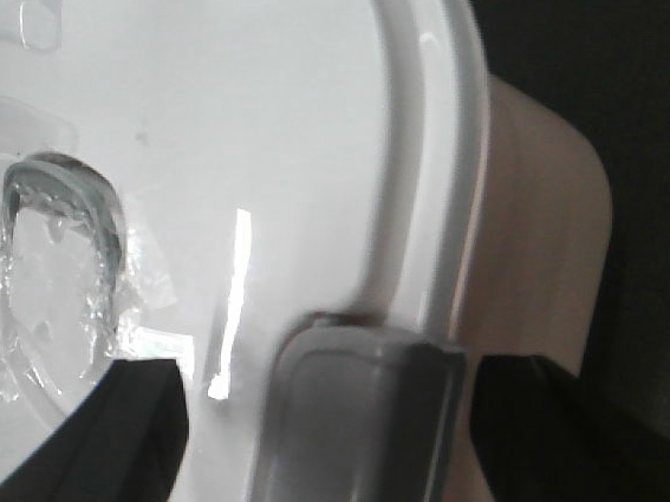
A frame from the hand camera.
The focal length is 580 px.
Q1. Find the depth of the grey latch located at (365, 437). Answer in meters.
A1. 0.094 m

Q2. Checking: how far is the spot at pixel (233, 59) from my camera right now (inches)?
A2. 5.3 in

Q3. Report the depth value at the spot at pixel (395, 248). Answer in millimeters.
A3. 103 mm

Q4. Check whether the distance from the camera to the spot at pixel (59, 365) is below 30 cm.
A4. yes

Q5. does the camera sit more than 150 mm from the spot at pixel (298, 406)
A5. no

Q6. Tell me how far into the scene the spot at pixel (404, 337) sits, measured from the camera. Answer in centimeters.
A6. 9.7 cm

